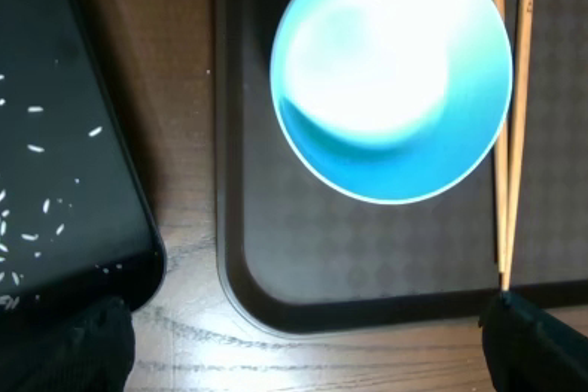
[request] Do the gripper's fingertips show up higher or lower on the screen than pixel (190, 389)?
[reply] higher
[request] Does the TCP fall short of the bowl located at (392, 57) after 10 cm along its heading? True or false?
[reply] true
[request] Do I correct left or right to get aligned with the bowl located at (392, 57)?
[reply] right
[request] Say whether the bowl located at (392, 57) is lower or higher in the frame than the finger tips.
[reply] higher
